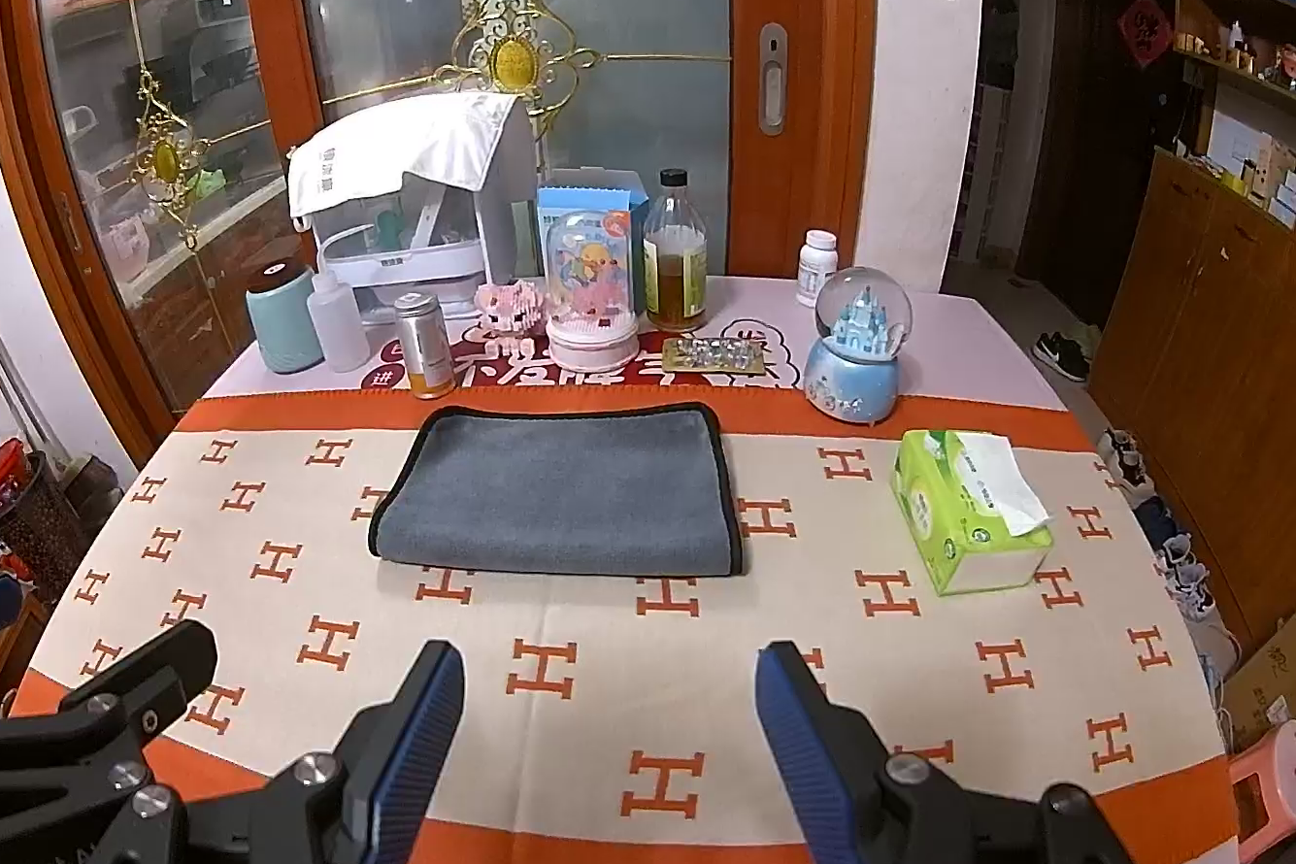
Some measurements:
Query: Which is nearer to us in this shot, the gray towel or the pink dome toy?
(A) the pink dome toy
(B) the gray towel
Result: B
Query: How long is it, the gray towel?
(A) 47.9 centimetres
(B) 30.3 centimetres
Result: B
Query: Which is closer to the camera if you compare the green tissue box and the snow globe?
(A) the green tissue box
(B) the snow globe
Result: A
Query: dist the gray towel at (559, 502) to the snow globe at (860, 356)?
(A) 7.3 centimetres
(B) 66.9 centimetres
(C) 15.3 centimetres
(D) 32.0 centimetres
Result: D
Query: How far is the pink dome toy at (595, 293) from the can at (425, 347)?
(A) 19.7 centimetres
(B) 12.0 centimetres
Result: A
